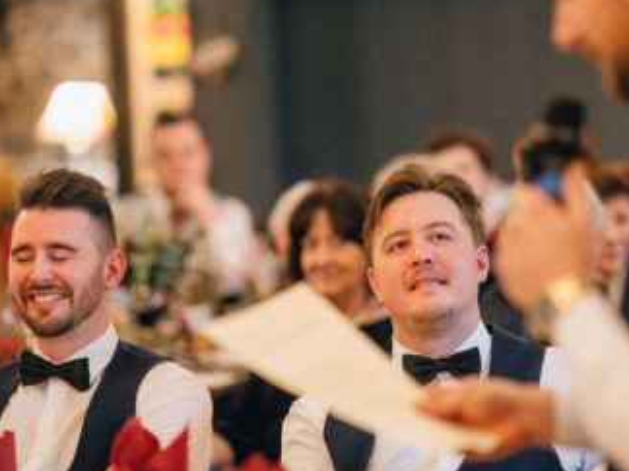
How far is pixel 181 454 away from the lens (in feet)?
11.7

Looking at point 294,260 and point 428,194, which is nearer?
point 428,194

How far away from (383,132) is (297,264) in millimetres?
6600

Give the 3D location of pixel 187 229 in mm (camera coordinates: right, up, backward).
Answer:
(-485, 22, -11089)

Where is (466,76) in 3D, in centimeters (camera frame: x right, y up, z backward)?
(75, 78, -1422)

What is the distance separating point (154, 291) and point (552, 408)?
7.21 metres

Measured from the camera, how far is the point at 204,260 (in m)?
10.8

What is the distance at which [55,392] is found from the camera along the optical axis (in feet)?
18.5

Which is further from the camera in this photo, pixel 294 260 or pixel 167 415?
pixel 294 260

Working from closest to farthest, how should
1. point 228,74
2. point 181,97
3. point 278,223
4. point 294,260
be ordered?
point 294,260
point 278,223
point 228,74
point 181,97

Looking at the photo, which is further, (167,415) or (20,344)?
(20,344)

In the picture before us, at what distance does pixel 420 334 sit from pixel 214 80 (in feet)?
28.9

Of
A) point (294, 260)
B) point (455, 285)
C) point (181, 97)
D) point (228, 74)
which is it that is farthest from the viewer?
point (181, 97)

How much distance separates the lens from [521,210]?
298 cm

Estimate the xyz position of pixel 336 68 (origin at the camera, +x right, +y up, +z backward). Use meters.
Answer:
(0.11, 0.83, -14.51)

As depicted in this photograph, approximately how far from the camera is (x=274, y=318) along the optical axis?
3.27 m

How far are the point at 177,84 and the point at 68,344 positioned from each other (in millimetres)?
11984

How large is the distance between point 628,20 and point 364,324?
3.89 m

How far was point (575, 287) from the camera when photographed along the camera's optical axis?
113 inches

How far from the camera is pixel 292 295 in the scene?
3327 millimetres

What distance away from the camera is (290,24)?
47.6 feet

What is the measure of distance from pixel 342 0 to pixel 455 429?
11.4m

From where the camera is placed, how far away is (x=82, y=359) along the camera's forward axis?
18.3 feet
